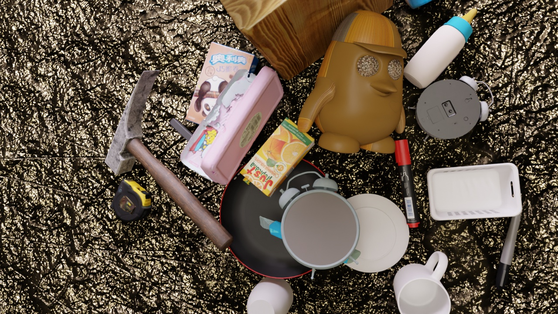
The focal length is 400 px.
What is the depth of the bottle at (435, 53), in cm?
64.3
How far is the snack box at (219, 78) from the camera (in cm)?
73.2
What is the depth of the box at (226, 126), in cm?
65.9
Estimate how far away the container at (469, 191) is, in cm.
63.1
